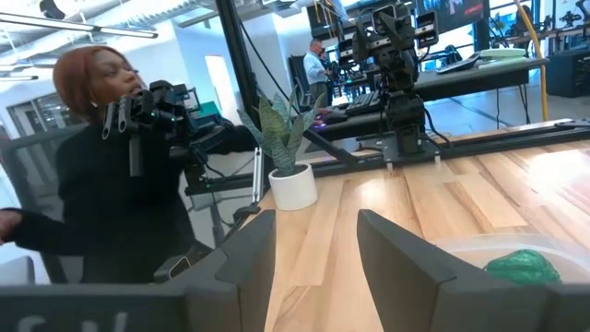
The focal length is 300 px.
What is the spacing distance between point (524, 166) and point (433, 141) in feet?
0.644

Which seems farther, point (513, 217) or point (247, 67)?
point (247, 67)

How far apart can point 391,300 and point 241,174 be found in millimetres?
836

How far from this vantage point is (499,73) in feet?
2.915

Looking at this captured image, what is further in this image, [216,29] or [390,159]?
[216,29]

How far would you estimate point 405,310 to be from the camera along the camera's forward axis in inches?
2.81

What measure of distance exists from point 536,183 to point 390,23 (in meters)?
0.364

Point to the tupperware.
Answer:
(470,255)

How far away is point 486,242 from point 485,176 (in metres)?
0.225

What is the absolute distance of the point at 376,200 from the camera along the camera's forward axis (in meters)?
0.572

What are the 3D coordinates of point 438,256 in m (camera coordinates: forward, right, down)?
(0.069, 0.034, 0.021)

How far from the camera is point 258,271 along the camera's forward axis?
0.239 ft

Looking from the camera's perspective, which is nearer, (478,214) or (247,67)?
(478,214)

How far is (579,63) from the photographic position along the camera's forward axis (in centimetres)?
371.1

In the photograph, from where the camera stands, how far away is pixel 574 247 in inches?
13.48

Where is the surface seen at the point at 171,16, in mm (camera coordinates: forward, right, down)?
(4625, -1884, -2368)

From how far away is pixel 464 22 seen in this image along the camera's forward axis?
0.929m

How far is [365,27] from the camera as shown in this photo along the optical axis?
1.801ft
